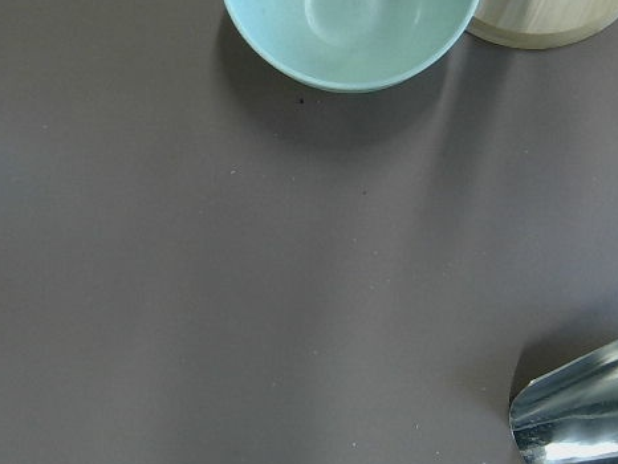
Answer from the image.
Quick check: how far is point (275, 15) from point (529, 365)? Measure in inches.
9.8
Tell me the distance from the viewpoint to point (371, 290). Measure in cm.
35.7
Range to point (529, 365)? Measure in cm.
34.9
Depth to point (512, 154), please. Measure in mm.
355
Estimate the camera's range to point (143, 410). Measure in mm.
362
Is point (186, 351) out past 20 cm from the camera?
yes
